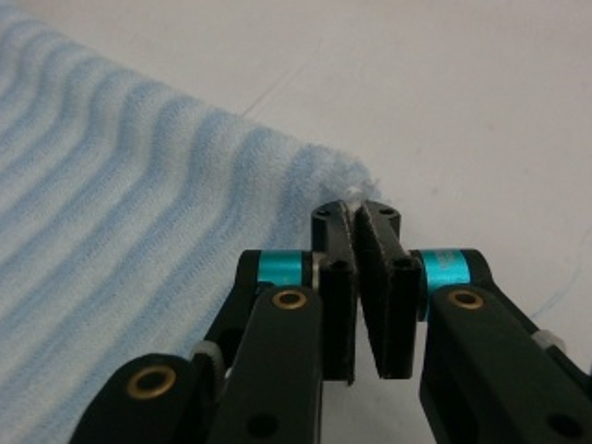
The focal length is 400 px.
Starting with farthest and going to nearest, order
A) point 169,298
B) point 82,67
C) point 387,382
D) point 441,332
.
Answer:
point 82,67 > point 169,298 > point 387,382 > point 441,332

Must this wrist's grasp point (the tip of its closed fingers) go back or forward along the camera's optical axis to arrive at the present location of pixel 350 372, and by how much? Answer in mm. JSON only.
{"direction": "back", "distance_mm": 30}

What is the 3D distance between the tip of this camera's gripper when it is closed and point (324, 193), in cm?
1.5

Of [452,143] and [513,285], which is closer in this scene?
[513,285]

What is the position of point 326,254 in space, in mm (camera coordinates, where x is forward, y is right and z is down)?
(82, 6, 7)

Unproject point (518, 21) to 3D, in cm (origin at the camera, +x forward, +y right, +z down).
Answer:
(18.1, 10.3, -9.3)

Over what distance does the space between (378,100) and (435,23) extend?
5.9 cm

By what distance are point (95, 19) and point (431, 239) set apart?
219 mm

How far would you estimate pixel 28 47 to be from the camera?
0.204 metres

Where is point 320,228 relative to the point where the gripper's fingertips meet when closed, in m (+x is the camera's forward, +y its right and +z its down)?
(-0.016, -0.007, -0.005)

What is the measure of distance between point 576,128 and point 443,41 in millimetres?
70

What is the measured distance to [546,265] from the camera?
0.396 feet

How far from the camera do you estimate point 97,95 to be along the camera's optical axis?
7.01 inches

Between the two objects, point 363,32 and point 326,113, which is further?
point 363,32

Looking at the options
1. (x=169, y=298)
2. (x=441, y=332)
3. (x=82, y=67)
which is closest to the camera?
(x=441, y=332)

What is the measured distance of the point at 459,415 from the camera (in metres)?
0.060

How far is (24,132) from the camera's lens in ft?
0.604

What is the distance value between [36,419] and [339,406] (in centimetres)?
8.7

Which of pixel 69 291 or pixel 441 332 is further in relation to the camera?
pixel 69 291

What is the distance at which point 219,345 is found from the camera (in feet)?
0.221

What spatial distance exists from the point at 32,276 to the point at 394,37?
0.179 metres

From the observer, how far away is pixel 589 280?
4.59 inches

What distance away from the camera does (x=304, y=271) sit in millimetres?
80

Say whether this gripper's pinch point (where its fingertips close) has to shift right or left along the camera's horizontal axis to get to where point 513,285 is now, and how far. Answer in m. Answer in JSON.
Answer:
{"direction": "right", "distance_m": 0.053}

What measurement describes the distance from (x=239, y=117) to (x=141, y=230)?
5.4 cm

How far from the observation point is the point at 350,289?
76mm

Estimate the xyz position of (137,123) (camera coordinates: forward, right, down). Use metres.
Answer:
(0.166, -0.064, -0.040)
